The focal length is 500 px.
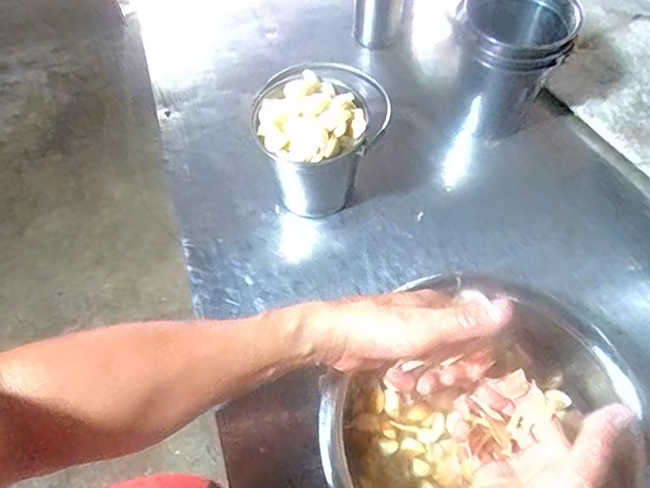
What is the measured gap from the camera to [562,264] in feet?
2.08

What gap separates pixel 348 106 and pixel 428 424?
35.4cm

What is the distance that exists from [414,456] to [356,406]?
0.07 meters

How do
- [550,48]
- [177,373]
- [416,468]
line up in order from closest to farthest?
1. [177,373]
2. [416,468]
3. [550,48]

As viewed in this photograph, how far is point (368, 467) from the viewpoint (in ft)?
1.57

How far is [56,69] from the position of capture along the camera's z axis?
1.72m

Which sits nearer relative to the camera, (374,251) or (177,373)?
(177,373)

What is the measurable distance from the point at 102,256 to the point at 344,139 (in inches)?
46.31

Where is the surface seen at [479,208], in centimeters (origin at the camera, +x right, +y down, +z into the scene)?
(20.5, -4.8, 66.7)

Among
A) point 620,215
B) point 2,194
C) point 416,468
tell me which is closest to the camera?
point 416,468

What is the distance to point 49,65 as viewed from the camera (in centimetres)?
172.5

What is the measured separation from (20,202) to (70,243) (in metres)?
0.21

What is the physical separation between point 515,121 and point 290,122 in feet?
1.10

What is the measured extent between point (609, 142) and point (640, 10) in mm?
272

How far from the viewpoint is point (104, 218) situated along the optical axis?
152.3 cm

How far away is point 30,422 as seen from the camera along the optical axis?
0.31 metres

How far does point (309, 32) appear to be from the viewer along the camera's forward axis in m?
0.85

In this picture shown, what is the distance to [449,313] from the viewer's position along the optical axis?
1.156 feet

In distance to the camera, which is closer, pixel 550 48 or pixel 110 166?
pixel 550 48

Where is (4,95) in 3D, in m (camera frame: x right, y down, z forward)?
(-1.050, -0.485, 1.647)

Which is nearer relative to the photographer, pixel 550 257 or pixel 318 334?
pixel 318 334

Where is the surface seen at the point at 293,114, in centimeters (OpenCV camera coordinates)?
(-3.6, -14.8, 57.5)

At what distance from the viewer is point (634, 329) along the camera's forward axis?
59.1 cm
